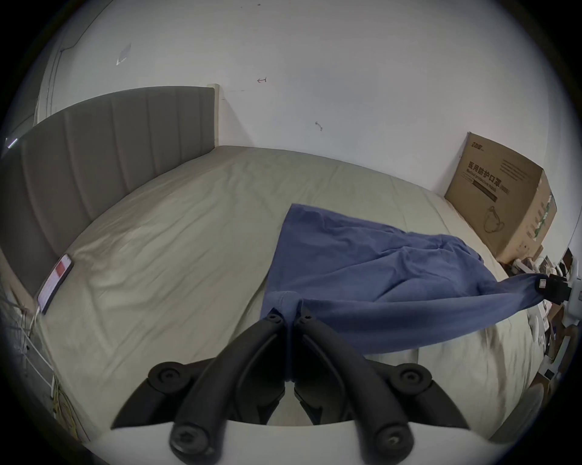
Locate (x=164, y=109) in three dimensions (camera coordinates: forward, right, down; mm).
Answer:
(418, -480, -467)

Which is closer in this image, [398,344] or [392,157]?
[398,344]

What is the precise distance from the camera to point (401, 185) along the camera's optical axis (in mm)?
739

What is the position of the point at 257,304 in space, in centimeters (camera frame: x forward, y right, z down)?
(21.1, -4.4, 9.4)

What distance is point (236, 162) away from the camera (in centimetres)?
64.6

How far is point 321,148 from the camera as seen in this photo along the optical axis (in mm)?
868

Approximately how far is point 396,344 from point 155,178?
787 mm

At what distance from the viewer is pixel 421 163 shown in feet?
2.559

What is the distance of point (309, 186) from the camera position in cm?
51.2

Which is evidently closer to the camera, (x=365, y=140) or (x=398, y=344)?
(x=398, y=344)

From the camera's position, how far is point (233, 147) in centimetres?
86.0

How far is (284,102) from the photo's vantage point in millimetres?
735

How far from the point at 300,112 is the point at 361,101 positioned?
327mm

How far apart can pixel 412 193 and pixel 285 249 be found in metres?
0.733

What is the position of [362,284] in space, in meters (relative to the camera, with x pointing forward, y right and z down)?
(0.234, 0.105, 0.076)

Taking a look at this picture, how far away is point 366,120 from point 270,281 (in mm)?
919

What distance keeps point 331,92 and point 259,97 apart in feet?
1.245

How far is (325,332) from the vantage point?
0.075 m

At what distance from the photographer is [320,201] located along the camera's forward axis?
1.473 feet

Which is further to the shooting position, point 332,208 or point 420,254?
point 332,208

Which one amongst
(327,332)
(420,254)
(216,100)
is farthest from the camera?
(216,100)

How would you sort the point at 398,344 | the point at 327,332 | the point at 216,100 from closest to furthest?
the point at 327,332
the point at 398,344
the point at 216,100

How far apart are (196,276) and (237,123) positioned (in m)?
0.939
